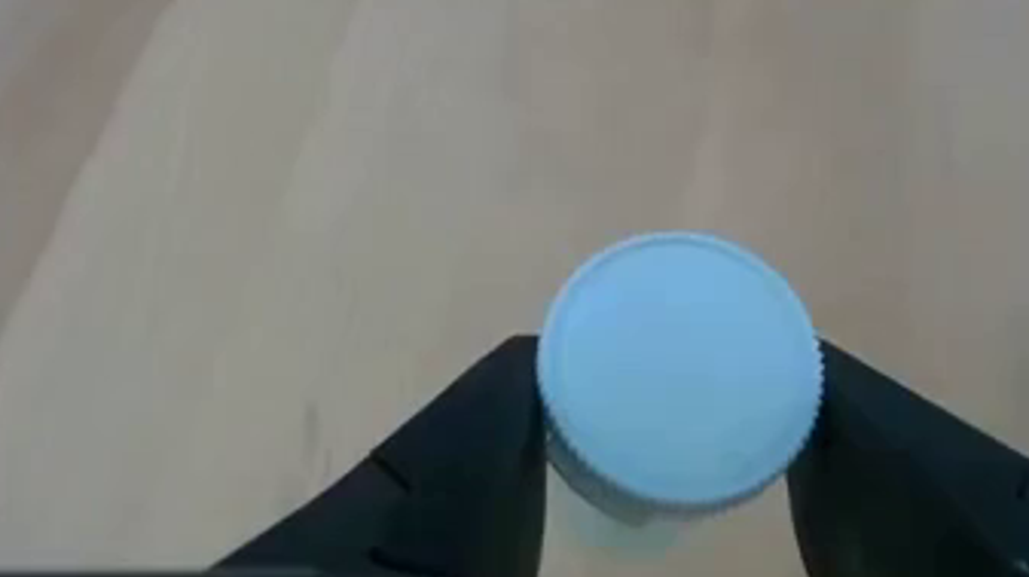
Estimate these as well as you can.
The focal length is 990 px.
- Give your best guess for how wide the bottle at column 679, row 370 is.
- approx. 1 in
